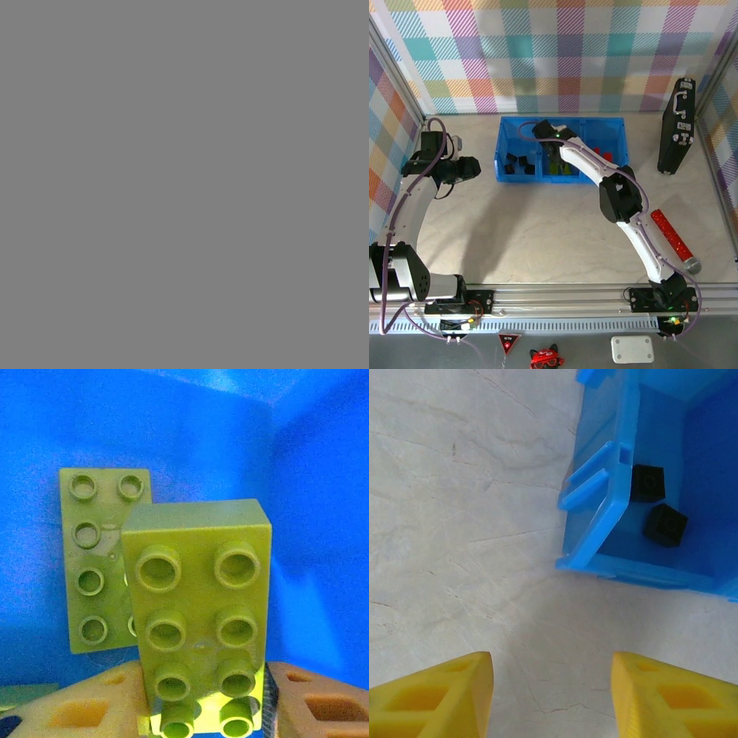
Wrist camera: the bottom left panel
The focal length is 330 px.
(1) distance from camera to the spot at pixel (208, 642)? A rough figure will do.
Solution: 3 in
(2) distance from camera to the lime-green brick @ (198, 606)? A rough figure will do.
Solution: 3 in
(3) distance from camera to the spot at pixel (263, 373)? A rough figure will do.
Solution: 5 in
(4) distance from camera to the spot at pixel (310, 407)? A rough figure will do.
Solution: 5 in
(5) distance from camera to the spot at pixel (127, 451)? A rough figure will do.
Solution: 5 in
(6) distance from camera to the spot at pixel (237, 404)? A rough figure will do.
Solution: 6 in
